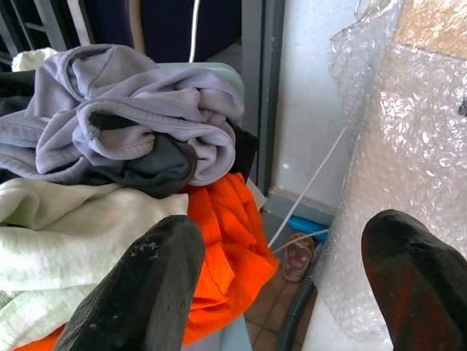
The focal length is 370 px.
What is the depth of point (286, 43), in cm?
86.1
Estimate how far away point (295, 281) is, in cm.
101.9
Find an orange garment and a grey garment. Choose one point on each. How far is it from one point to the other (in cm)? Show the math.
Orange garment: pixel (239, 262), depth ≈ 33.2 cm
Grey garment: pixel (50, 141), depth ≈ 29.1 cm
Offset in the image plane ≈ 18.1 cm
Depth offset = 33.2 - 29.1 = 4.1 cm
Total distance = sqrt(offset in the image plane^2 + depth offset^2) = sqrt(18.1^2 + 4.1^2) = 18.6 cm
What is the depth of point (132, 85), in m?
0.347
